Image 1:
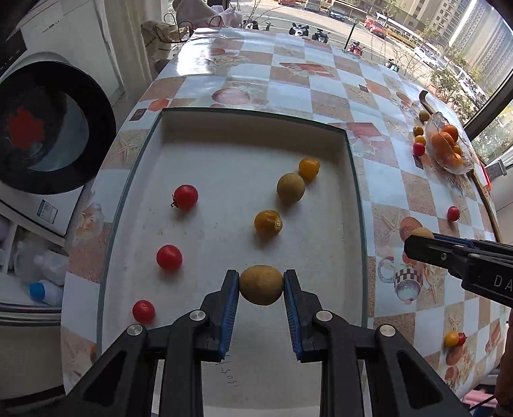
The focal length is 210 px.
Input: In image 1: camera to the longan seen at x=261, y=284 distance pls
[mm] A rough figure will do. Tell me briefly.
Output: About 104 millimeters.
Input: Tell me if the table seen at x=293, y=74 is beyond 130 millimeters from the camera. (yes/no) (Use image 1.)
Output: Yes
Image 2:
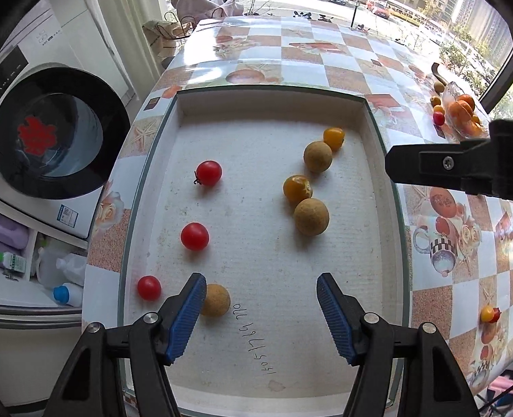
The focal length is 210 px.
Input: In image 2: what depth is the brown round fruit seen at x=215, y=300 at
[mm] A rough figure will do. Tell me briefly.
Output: Roughly 128 millimeters from the viewpoint.
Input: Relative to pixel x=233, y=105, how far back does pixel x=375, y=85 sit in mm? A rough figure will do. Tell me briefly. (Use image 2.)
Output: Approximately 34 millimeters.
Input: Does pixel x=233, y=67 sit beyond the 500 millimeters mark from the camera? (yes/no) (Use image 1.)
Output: No
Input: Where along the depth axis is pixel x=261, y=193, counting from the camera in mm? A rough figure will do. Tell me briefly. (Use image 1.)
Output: Close to 201 millimeters.
